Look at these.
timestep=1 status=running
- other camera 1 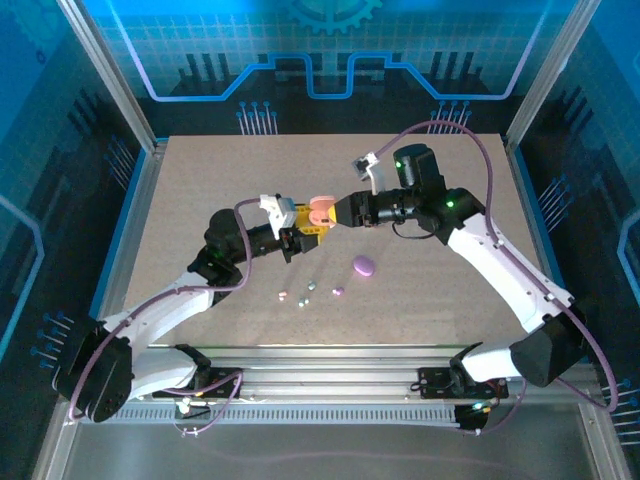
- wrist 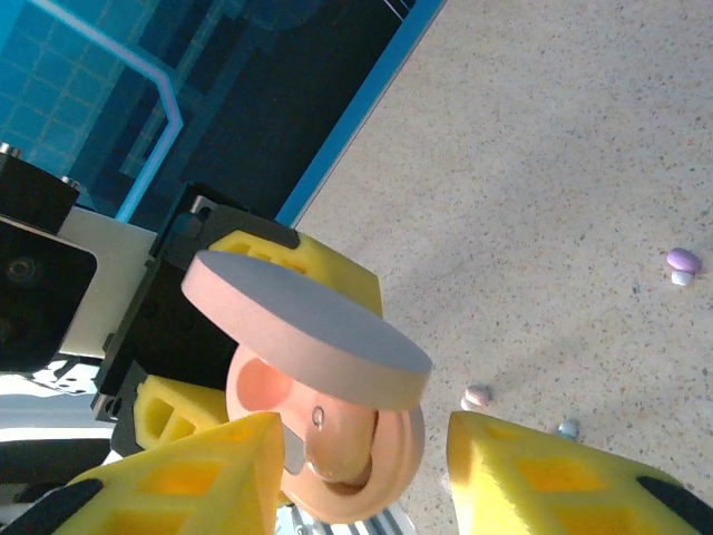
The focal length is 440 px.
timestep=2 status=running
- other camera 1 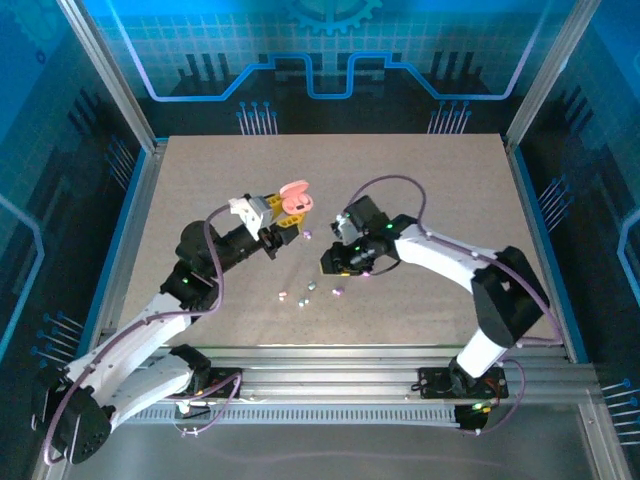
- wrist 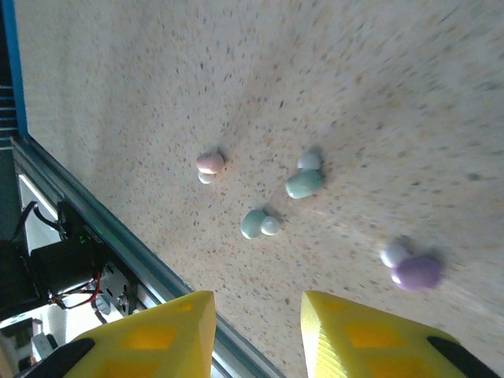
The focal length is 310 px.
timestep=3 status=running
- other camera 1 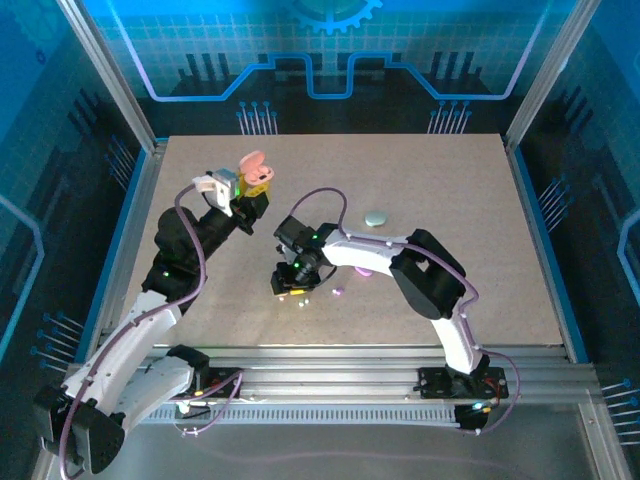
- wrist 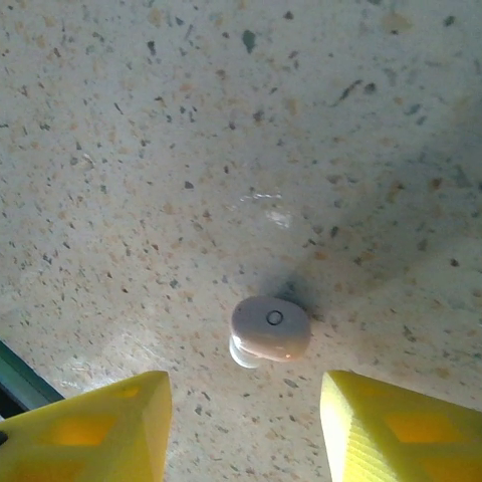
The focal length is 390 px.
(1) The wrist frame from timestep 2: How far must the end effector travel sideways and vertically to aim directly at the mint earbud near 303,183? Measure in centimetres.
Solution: right: 2.6 centimetres / up: 0.1 centimetres
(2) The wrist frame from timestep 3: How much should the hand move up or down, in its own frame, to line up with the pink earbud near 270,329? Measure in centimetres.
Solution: up: 1.0 centimetres
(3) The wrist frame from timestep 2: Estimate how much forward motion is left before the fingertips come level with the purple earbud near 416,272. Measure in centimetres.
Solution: 4.6 centimetres
